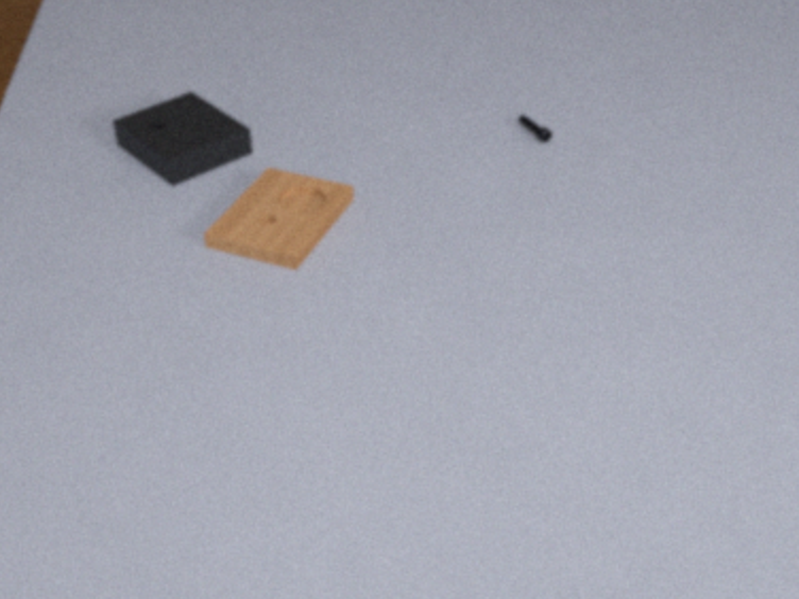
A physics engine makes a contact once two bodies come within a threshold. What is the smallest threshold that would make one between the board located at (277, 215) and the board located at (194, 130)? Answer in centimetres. 3.4 centimeters.
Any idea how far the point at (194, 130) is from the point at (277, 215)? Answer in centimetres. 10.4 centimeters.
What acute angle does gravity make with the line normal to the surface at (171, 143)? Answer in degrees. 0 deg.
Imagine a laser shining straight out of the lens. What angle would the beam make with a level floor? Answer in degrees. 38 deg.
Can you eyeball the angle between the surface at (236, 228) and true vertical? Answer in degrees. 89 deg.
